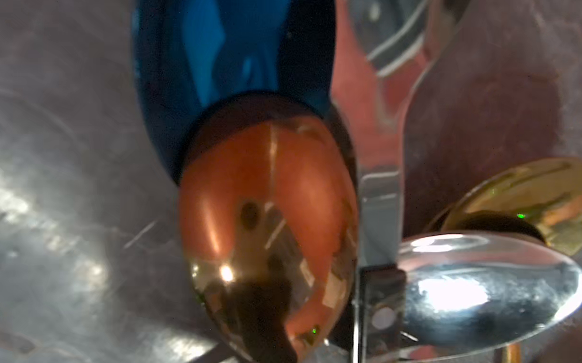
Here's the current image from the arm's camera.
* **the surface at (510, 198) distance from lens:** 80 mm
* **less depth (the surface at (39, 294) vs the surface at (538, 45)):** the surface at (39, 294)
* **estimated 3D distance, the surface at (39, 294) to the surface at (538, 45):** 141 mm
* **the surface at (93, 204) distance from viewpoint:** 71 mm
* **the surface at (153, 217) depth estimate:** 75 mm
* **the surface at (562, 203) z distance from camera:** 81 mm
